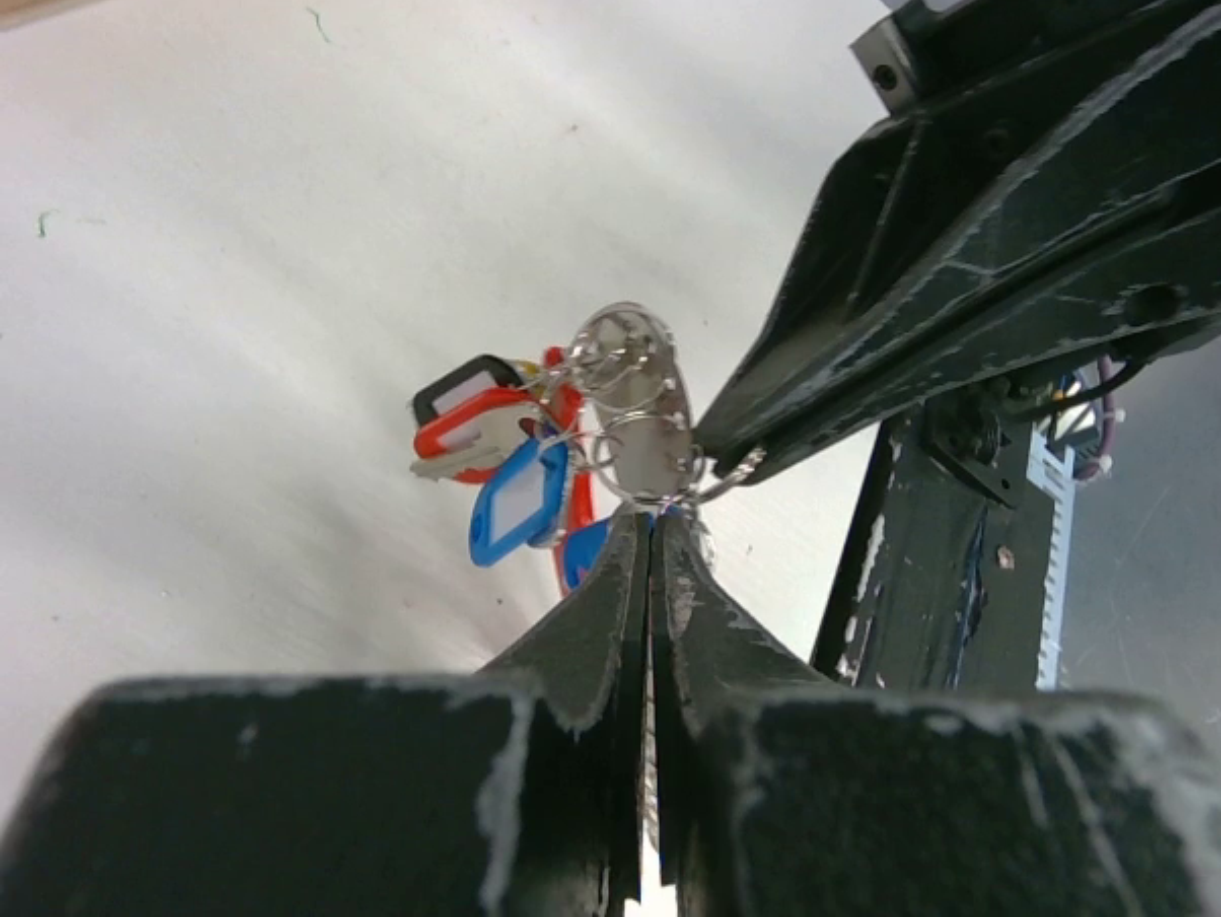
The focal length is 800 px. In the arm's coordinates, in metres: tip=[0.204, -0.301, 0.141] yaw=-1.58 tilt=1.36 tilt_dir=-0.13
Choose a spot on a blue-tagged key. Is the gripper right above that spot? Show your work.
Blue-tagged key: pixel (520, 502)
Spot straight below the gripper: (460, 648)
Offset right in the picture ≈ -0.015 m (measured in the arm's xy plane; from this camera angle, the point appears right of the landing spot)
Offset up in the picture ≈ 0.014 m
Picture right, in the arm's axes = (cos(yaw), sin(yaw)) = (cos(-1.58), sin(-1.58)) = (-0.009, -1.000)
Picture up, in the arm's axes = (-sin(yaw), cos(yaw)) = (1.000, -0.009)
Move = offset right × picture right + offset up × picture up = -0.015 × (-0.009, -1.000) + 0.014 × (1.000, -0.009) = (0.014, 0.015) m
Target = tip + move = (0.204, -0.301) + (0.014, 0.015) = (0.218, -0.286) m
Length of the move = √(0.014² + 0.015²) = 0.021 m
Lined up (within 0.02 m)? 0.021 ≥ 0.02, so no
